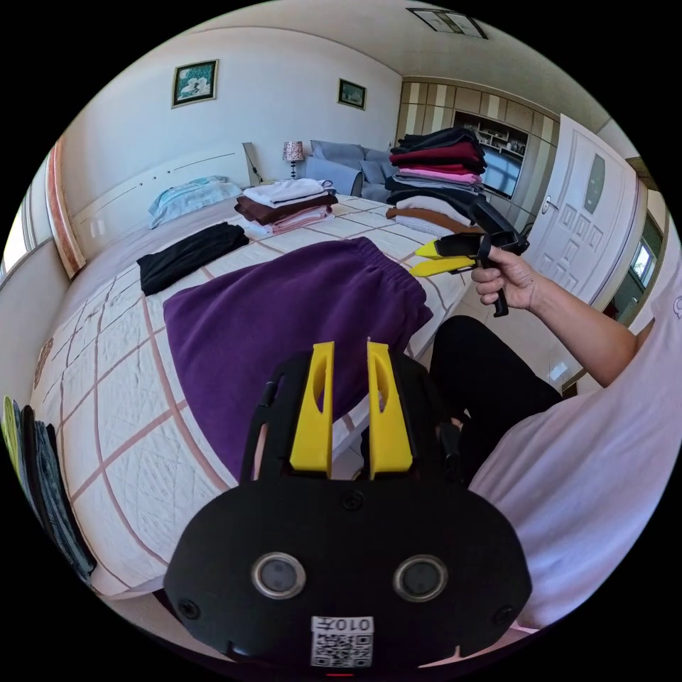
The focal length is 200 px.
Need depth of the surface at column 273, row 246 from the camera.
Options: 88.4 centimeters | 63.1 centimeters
63.1 centimeters
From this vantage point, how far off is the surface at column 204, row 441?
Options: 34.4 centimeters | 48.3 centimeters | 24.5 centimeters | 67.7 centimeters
24.5 centimeters
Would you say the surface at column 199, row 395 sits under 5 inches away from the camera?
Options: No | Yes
No
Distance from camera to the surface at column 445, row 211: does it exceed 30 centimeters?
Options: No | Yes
Yes
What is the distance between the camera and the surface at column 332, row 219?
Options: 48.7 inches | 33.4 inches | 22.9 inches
33.4 inches
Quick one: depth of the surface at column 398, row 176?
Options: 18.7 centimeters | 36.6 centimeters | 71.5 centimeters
71.5 centimeters
